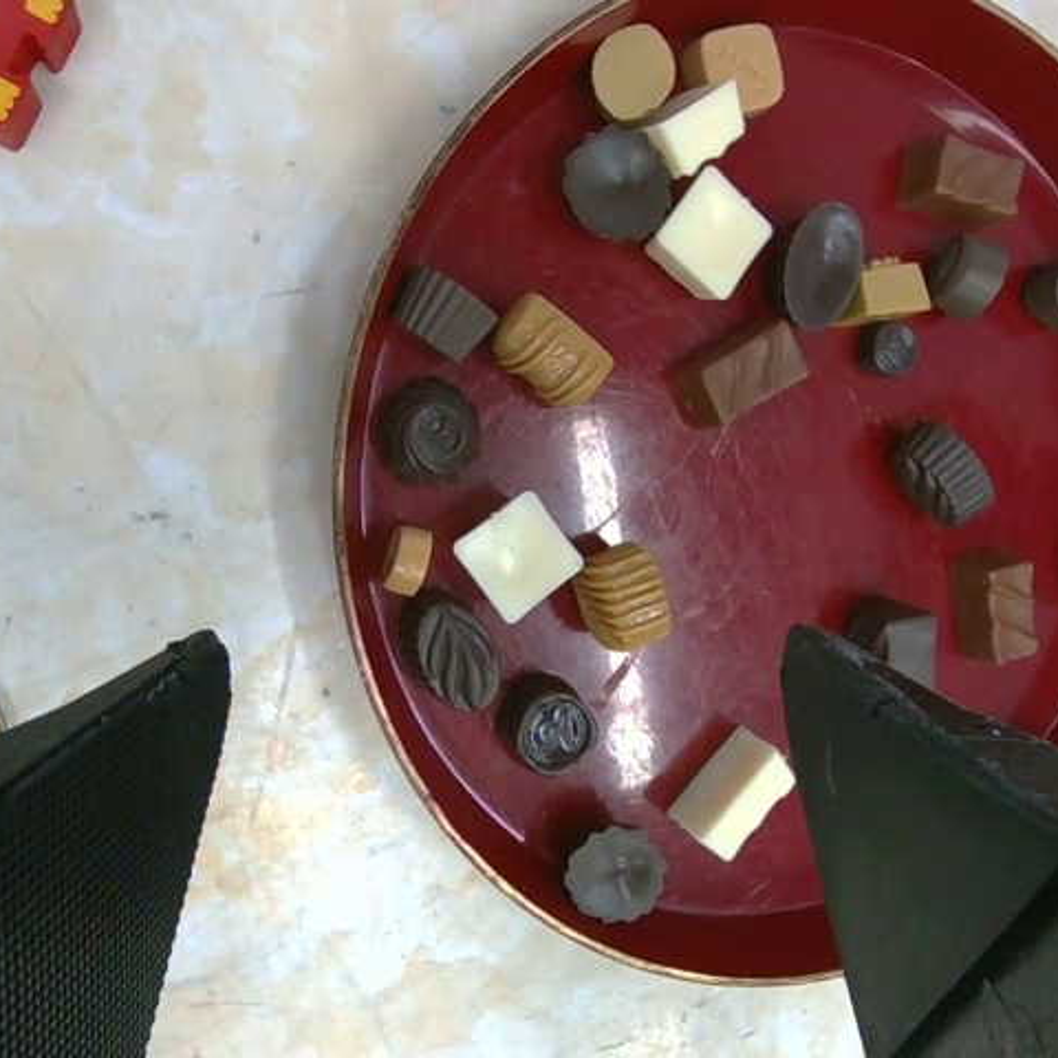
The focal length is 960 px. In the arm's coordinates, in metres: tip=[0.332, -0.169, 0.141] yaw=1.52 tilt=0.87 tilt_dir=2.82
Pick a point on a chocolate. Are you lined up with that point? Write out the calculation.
Chocolate: pixel (428, 424)
Going straight down, the gripper lands at: (380, 587)
Gap right in the picture ≈ 0.012 m
Gap up in the picture ≈ 0.043 m
Picture right, in the arm's axes = (cos(yaw), sin(yaw)) = (cos(1.52), sin(1.52)) = (0.051, 0.999)
Picture up, in the arm's axes = (-sin(yaw), cos(yaw)) = (-0.999, 0.051)
Move = gap right · picture right + gap up · picture up = 0.012 · (0.051, 0.999) + 0.043 · (-0.999, 0.051) = (-0.042, 0.014) m
Target = tip + move = (0.332, -0.169) + (-0.042, 0.014) = (0.290, -0.155) m
Length of the move = √((-0.042)² + 0.014²) = 0.044 m
Lined up (within 0.02 m)? 0.044 ≥ 0.02, so no
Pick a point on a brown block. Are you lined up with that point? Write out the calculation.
Brown block: pixel (959, 186)
Going straight down, the gripper lands at: (380, 587)
Gap right in the picture ≈ 0.178 m
Gap up in the picture ≈ 0.120 m
Picture right, in the arm's axes = (cos(yaw), sin(yaw)) = (cos(1.52), sin(1.52)) = (0.051, 0.999)
Picture up, in the arm's axes = (-sin(yaw), cos(yaw)) = (-0.999, 0.051)
Move = gap right · picture right + gap up · picture up = 0.178 · (0.051, 0.999) + 0.120 · (-0.999, 0.051) = (-0.111, 0.184) m
Target = tip + move = (0.332, -0.169) + (-0.111, 0.184) = (0.221, 0.015) m
Length of the move = √((-0.111)² + 0.184²) = 0.215 m
Lined up (within 0.02 m)? 0.215 ≥ 0.02, so no
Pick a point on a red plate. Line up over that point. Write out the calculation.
Red plate: pixel (772, 516)
Going straight down, the gripper lands at: (380, 587)
Gap right in the picture ≈ 0.126 m
Gap up in the picture ≈ 0.017 m
Picture right, in the arm's axes = (cos(yaw), sin(yaw)) = (cos(1.52), sin(1.52)) = (0.051, 0.999)
Picture up, in the arm's axes = (-sin(yaw), cos(yaw)) = (-0.999, 0.051)
Move = gap right · picture right + gap up · picture up = 0.126 · (0.051, 0.999) + 0.017 · (-0.999, 0.051) = (-0.011, 0.127) m
Target = tip + move = (0.332, -0.169) + (-0.011, 0.127) = (0.321, -0.042) m
Length of the move = √((-0.011)² + 0.127²) = 0.127 m
Lined up already (within 0.02 m)? 0.127 ≥ 0.02, so no
